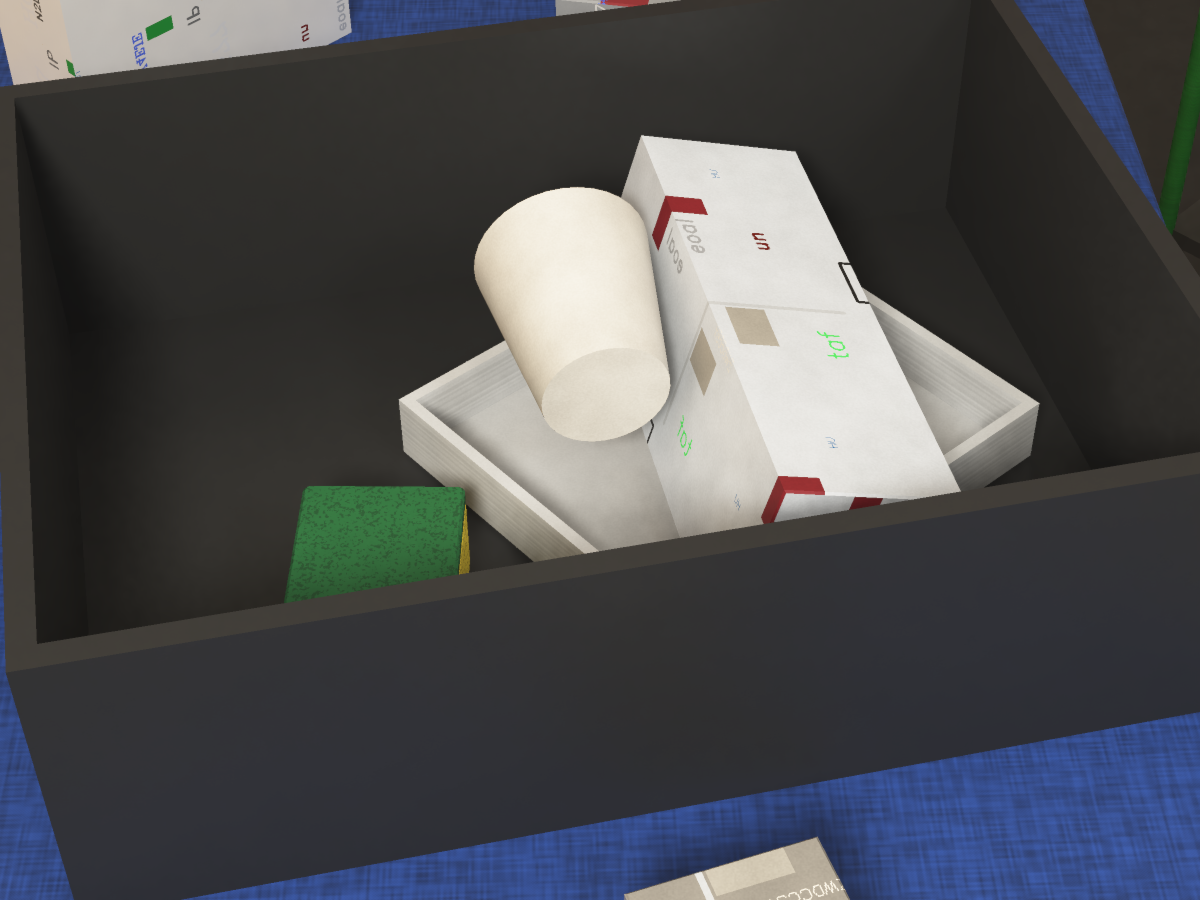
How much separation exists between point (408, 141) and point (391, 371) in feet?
0.305

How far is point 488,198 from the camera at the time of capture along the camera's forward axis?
902mm

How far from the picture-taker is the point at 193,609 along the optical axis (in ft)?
2.588

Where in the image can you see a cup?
(578,309)

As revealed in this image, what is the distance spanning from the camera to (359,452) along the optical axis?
33.41 inches

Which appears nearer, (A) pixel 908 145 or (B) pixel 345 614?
(B) pixel 345 614

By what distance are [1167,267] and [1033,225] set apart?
0.122 m

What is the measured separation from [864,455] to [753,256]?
0.359ft

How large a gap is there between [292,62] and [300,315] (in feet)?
0.387

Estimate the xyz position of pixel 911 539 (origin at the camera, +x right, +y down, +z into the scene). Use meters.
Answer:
(0.095, 0.027, 0.659)

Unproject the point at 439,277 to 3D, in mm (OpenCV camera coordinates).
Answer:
(-68, -73, 924)

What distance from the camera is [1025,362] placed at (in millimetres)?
883

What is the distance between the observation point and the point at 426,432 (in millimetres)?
823

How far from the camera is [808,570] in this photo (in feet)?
2.160

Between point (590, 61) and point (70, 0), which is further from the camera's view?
point (70, 0)

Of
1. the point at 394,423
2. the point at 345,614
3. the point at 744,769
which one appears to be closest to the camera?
the point at 345,614

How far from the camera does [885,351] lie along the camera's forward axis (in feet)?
2.557

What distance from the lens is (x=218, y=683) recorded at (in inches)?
25.03
